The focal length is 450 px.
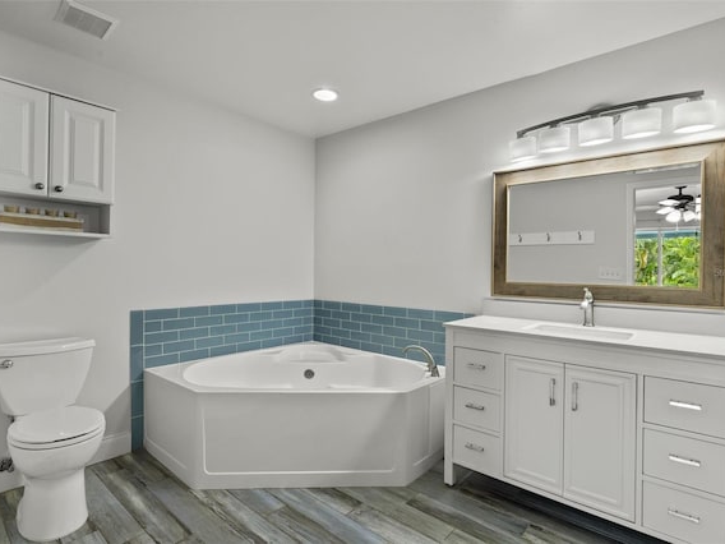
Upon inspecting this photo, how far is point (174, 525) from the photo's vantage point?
2.10 metres

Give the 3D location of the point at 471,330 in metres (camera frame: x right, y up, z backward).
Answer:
(0.58, -0.31, -2.42)

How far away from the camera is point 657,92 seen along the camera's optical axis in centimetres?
239

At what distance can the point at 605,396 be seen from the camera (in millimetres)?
2035

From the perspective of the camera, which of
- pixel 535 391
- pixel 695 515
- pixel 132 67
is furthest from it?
pixel 132 67

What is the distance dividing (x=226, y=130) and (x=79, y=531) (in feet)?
8.63

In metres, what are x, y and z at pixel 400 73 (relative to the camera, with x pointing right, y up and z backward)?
(0.23, 1.22, -2.76)

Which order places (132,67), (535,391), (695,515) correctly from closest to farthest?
(695,515)
(535,391)
(132,67)

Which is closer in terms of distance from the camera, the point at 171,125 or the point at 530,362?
the point at 530,362

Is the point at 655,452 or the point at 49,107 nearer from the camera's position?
the point at 655,452

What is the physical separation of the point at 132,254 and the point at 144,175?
0.52 m

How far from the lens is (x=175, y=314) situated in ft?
10.1

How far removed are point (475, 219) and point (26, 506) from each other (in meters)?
2.92

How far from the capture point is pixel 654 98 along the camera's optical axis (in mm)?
2332

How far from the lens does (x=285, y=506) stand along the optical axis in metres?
2.30

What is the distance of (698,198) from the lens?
2.27 meters

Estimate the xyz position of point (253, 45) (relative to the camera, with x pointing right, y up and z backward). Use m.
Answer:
(-0.59, 1.23, -2.43)

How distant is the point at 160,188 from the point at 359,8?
1732 millimetres

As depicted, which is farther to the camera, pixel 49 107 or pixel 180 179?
pixel 180 179

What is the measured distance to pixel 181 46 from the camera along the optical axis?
8.00 feet

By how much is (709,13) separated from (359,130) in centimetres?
228

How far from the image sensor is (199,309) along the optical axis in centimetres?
320

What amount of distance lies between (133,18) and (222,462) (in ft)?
7.70
